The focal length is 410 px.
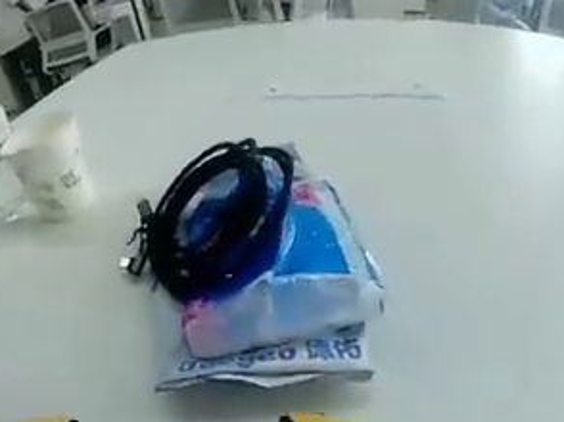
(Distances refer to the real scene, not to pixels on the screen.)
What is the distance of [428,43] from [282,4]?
1683 millimetres

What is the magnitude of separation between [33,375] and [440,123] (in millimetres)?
434

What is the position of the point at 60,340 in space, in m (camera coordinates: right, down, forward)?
(-0.134, 0.079, 0.213)

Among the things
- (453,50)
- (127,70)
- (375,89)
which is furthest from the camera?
(127,70)

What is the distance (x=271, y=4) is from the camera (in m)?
2.189

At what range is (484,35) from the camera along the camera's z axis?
80.6 centimetres

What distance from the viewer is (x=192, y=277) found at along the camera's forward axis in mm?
225

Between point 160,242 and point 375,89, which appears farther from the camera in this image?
point 375,89

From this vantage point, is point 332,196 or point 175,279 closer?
point 175,279

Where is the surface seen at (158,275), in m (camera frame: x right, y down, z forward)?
(-0.076, 0.039, 0.240)

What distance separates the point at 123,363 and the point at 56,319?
0.224 feet

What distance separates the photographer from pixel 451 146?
0.371m

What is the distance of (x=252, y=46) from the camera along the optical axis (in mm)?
793

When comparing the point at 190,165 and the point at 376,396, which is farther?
the point at 190,165

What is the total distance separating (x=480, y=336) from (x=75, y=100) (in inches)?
28.74

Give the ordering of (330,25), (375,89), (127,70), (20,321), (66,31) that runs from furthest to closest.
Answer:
1. (66,31)
2. (330,25)
3. (127,70)
4. (375,89)
5. (20,321)

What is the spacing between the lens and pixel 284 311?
0.602 ft

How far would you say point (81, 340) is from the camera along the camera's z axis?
0.213 m

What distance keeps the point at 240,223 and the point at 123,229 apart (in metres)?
0.134

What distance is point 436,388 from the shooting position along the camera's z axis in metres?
0.176

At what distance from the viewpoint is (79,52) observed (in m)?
2.516

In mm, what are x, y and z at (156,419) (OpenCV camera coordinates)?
(-57, 101, 171)

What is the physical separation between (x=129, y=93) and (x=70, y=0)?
7.847ft
